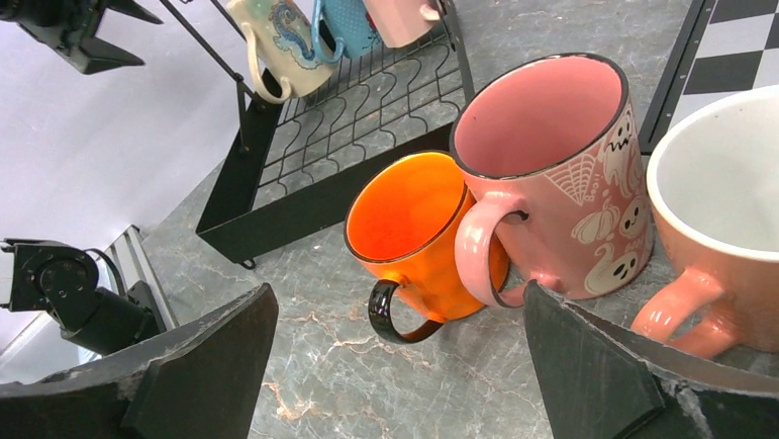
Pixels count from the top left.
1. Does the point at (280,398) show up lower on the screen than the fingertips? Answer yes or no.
yes
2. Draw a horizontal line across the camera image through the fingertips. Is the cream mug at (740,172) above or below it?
above
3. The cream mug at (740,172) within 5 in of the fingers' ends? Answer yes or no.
no
